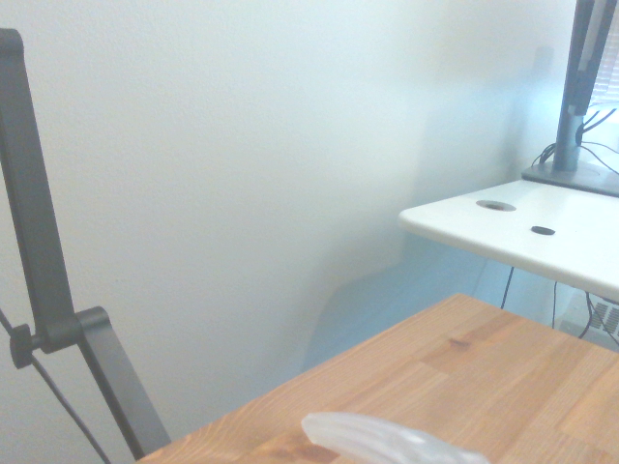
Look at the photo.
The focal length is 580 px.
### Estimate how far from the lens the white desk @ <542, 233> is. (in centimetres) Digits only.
88.4

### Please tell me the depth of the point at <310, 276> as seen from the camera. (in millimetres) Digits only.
933

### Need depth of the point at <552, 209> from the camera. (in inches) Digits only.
40.4

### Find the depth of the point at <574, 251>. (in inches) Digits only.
32.0

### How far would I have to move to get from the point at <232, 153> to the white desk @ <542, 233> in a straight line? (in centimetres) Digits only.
48.0

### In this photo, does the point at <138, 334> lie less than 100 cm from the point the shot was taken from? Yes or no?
Yes

